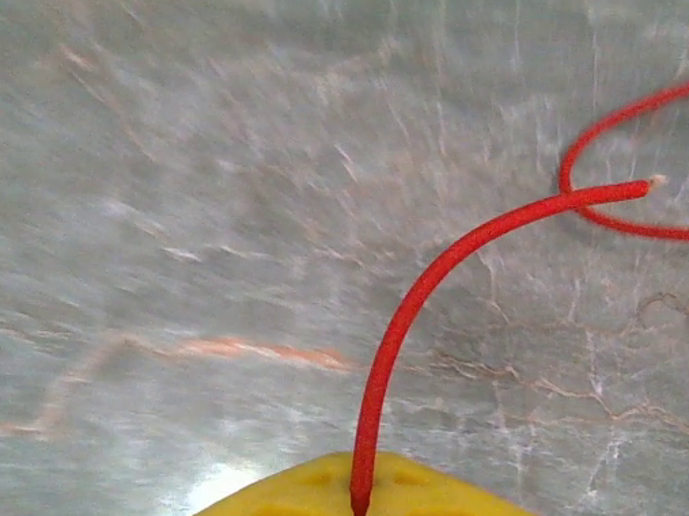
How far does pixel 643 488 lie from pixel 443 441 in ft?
0.193

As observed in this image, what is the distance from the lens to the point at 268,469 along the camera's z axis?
165 millimetres

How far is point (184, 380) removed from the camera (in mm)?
170

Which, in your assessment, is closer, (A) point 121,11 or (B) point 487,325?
(B) point 487,325

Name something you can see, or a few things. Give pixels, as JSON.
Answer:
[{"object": "red cable", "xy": [402, 314]}]

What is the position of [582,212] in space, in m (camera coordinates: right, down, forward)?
(0.069, -0.013, 0.150)

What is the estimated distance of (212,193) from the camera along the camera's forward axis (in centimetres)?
17.0

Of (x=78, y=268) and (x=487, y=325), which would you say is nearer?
(x=487, y=325)

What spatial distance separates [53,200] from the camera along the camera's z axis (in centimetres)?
17.8

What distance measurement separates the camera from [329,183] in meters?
0.164

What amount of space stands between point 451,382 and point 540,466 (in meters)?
0.036

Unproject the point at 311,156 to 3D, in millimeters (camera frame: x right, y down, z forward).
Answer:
(-10, -31, 165)

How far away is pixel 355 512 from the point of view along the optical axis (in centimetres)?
6.9

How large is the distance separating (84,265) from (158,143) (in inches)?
1.83

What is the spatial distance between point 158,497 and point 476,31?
0.176m

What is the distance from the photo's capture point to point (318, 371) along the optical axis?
0.535 feet

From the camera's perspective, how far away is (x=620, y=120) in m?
0.150
